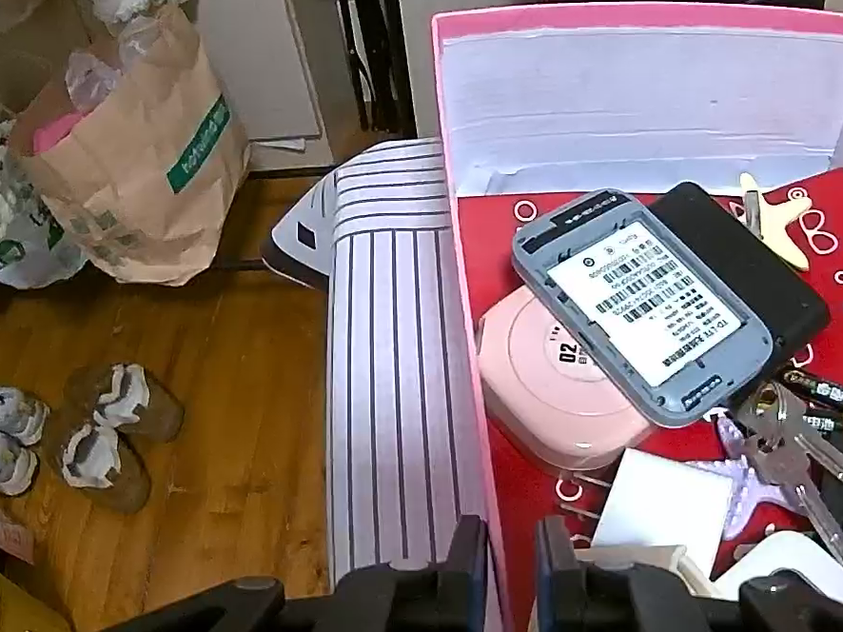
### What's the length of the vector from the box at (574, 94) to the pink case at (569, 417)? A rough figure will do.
around 14 centimetres

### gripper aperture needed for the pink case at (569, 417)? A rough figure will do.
around 4 centimetres

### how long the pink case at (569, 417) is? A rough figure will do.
around 7 centimetres

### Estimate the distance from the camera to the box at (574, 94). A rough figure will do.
around 29 centimetres

